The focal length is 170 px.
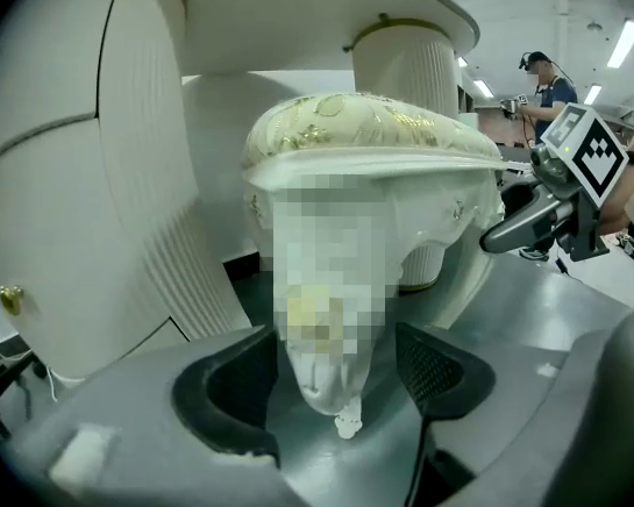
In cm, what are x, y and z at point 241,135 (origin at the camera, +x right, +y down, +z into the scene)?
(-26.2, -39.0, 49.8)

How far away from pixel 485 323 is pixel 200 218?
68.5 cm

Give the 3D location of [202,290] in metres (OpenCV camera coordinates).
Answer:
(-0.171, 0.056, 0.240)

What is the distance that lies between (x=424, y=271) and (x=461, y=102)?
152.2 centimetres

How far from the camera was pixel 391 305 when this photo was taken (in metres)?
0.468

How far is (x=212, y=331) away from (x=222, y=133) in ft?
1.882

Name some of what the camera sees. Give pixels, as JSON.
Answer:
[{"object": "person", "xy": [546, 78]}, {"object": "stool", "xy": [367, 140]}, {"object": "table", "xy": [307, 12]}]

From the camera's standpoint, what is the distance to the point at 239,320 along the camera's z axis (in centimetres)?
34.9

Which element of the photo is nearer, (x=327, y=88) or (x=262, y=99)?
(x=262, y=99)

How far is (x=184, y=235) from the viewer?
0.679ft

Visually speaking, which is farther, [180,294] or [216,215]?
[216,215]

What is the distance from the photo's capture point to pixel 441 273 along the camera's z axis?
0.543 metres

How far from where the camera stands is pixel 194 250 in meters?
0.230

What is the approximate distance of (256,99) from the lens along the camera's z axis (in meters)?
0.462

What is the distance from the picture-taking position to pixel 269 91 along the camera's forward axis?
466 mm

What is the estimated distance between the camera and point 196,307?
0.219 metres

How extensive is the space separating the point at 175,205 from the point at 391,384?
48.0 centimetres

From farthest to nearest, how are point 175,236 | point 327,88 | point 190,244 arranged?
point 327,88 → point 190,244 → point 175,236
